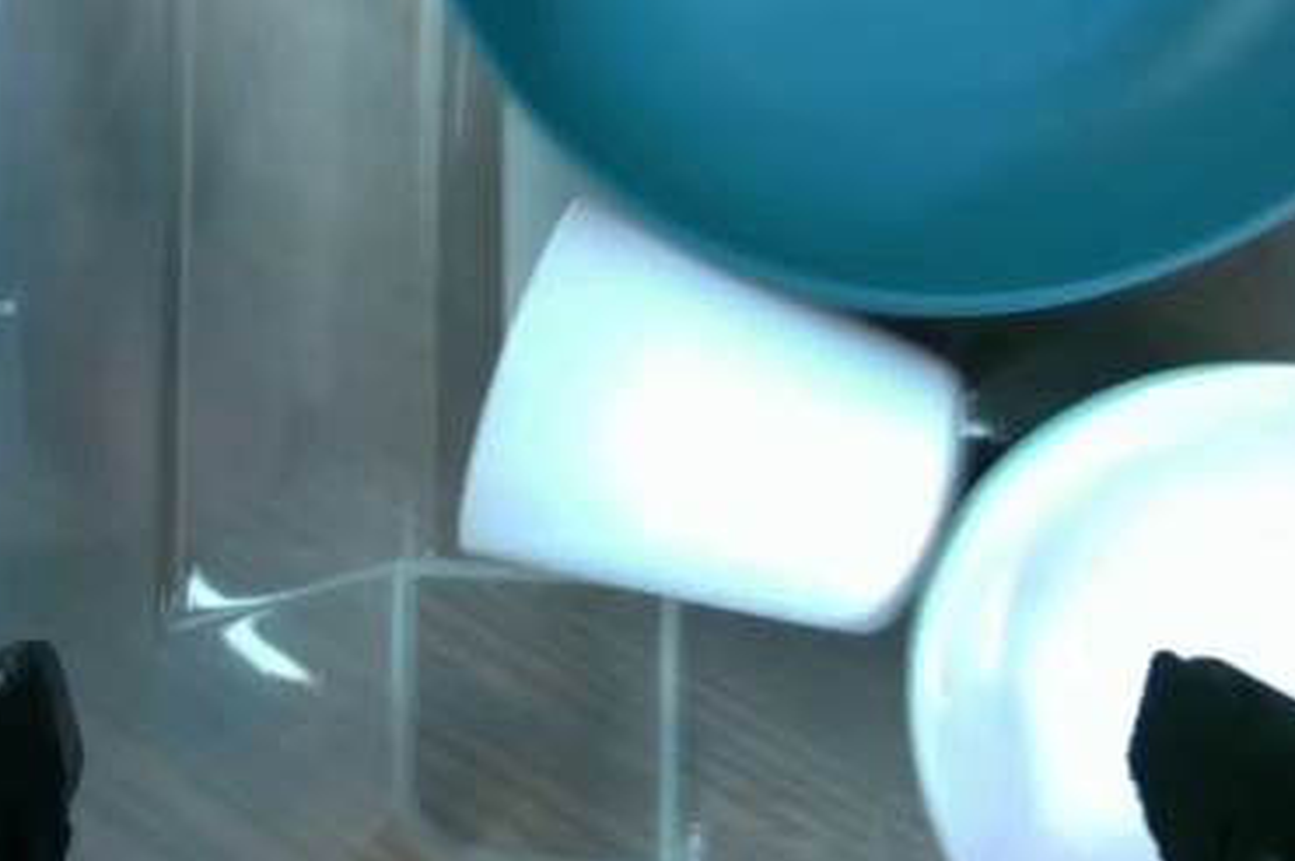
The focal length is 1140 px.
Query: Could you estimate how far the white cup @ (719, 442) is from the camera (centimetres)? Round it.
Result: Measured from the camera, the white cup @ (719, 442) is 20 cm away.
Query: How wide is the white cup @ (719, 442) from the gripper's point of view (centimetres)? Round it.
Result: The white cup @ (719, 442) measures 6 cm across.
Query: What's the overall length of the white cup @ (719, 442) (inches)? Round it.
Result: Measured end to end, the white cup @ (719, 442) is approximately 3 in.
